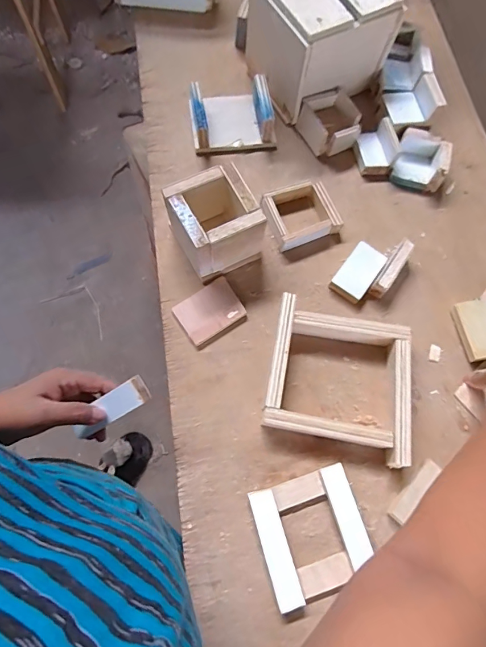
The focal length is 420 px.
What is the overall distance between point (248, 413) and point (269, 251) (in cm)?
21.6

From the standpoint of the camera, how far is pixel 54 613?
0.21 m

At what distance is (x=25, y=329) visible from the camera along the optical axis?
50.72 inches

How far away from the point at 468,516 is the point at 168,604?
0.21 metres

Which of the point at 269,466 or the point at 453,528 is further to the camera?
the point at 269,466

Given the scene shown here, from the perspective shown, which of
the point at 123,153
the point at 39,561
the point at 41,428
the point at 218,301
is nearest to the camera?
the point at 39,561

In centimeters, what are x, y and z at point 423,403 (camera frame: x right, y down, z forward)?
(21.9, 9.7, 50.7)

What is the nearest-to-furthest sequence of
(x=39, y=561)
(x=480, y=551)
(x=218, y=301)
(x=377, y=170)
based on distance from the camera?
(x=39, y=561), (x=480, y=551), (x=218, y=301), (x=377, y=170)

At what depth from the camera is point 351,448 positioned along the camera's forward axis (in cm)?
48.4

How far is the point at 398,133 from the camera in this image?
0.60 metres

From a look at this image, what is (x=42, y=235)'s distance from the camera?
1414 mm

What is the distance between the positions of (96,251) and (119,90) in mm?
717

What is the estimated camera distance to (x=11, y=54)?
1.59m

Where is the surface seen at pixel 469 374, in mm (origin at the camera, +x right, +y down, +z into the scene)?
(281, 64, 517)

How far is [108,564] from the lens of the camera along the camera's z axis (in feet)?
0.84

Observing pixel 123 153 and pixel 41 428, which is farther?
pixel 123 153

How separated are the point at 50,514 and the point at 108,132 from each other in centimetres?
157.7

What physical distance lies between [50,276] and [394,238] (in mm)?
1149

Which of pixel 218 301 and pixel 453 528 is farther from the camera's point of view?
pixel 218 301

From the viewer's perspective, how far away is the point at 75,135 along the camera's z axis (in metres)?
1.52

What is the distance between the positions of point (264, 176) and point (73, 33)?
161.2cm

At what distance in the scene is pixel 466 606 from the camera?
239 millimetres

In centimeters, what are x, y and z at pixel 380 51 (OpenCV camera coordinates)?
(19.6, -38.8, 59.4)
